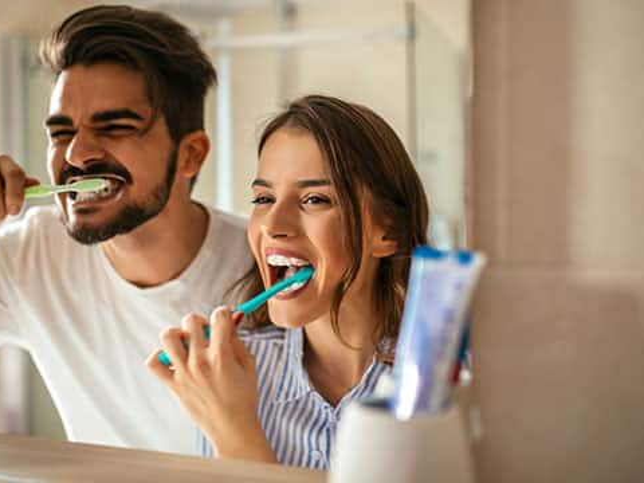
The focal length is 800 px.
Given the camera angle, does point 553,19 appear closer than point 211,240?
Yes

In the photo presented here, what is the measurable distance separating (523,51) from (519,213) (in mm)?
125

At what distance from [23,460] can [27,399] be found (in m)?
0.08

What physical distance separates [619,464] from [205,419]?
35 cm

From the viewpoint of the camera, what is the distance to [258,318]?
0.71m

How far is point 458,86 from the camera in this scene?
2.09 ft

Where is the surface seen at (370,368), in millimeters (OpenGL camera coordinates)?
(42, -110, -691)

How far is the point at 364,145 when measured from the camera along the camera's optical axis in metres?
0.67

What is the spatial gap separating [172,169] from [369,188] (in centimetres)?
21

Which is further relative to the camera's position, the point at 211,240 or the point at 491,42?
the point at 211,240

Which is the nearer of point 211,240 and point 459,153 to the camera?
point 459,153

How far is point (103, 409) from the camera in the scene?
0.78 meters

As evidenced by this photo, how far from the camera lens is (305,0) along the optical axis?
719 millimetres

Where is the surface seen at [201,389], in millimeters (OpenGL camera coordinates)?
(-106, -131, -699)

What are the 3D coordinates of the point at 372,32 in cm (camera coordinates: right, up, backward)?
(4, 18, -70)

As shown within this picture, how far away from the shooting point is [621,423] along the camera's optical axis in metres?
0.62

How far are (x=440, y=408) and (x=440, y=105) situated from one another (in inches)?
10.1

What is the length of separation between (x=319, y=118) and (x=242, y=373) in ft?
0.76

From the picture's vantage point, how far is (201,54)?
746 mm

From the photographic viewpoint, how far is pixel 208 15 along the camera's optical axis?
2.46 feet

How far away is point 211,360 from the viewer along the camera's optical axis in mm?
693
